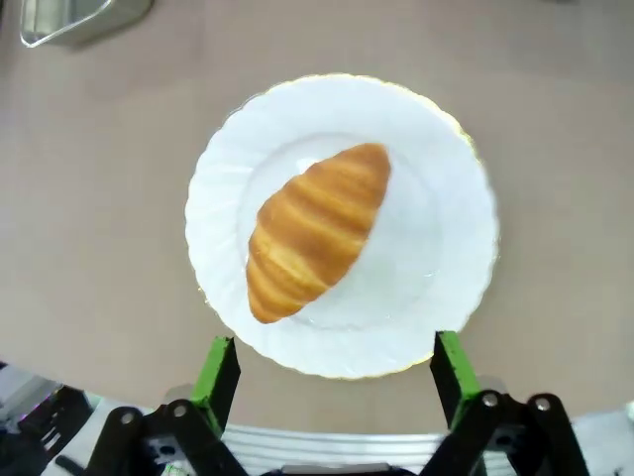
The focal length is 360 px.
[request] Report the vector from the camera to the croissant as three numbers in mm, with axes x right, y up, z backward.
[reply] (-2, 11, -207)
